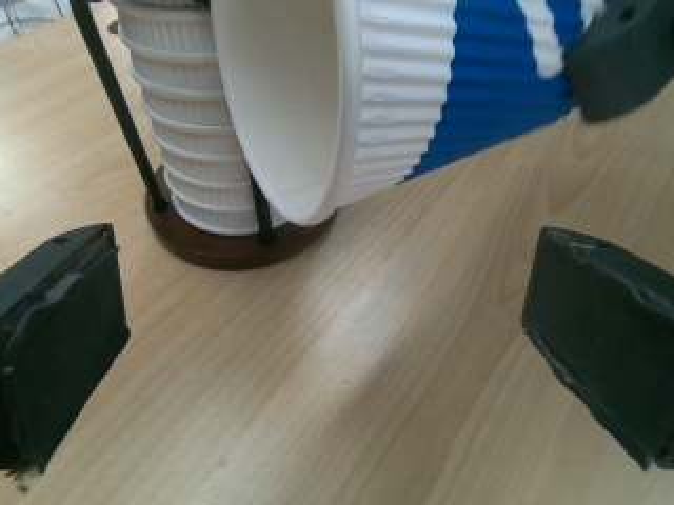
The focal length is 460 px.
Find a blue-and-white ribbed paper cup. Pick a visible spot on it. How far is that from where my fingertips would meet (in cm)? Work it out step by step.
Where the fingertips would meet: pixel (333, 282), depth ≈ 11.4 cm
Blue-and-white ribbed paper cup: pixel (380, 87), depth ≈ 8.2 cm
Forward = object depth − fingertip depth = 8.2 − 11.4 = -3.2 cm
Right of the fingertips ≈ 0.6 cm
Down from the fingertips ≈ -3.7 cm
Straight-line distance = √(forward² + right² + down²) = √((-3.2)² + 0.6² + (-3.7)²) = 4.9 cm
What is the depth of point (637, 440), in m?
0.07
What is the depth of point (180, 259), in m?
0.24
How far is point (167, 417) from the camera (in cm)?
18.1
